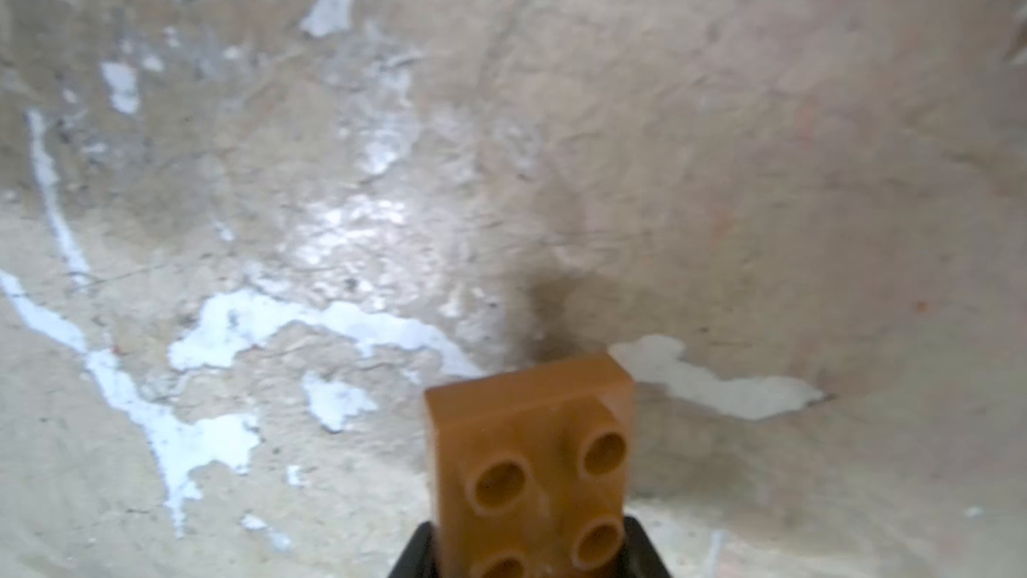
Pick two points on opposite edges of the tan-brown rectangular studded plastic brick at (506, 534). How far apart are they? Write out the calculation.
True span: about 3.0 cm
Edges: (436, 540), (621, 526)
Apparent span = sqrt((621 - 436)^2 + (540 - 526)^2) = 186 px
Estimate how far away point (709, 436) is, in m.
0.096
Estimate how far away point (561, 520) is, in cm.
7.7
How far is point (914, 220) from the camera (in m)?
0.077
